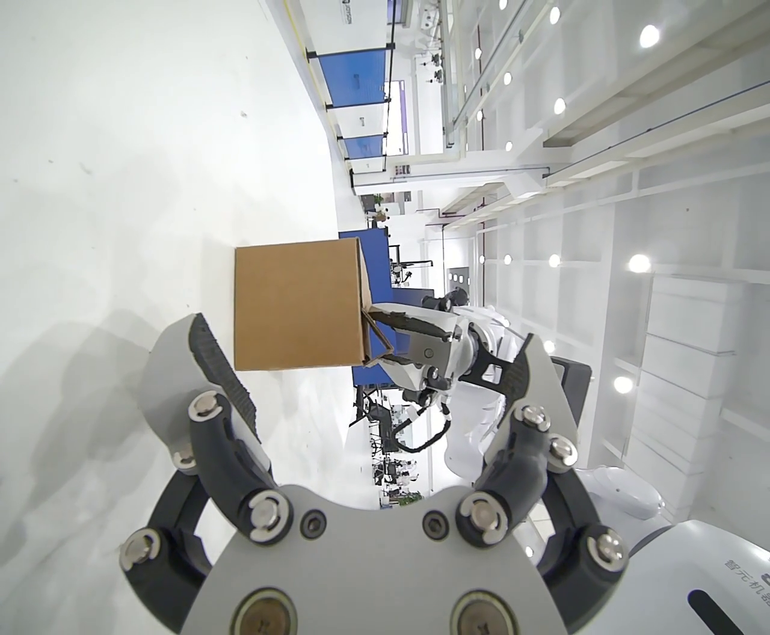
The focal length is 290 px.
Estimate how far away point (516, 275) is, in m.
6.742
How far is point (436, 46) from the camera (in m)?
5.426
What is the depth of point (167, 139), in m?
0.126
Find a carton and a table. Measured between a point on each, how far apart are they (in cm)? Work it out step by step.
Carton: pixel (298, 306), depth ≈ 18.2 cm
Table: pixel (90, 181), depth ≈ 8.8 cm
Gap across the image ≈ 5.8 cm
Depth gap = 18.2 - 8.8 = 9.4 cm
Straight-line distance = √(gap across the image² + depth gap²) = √(5.8² + 9.4²) = 11.0 cm
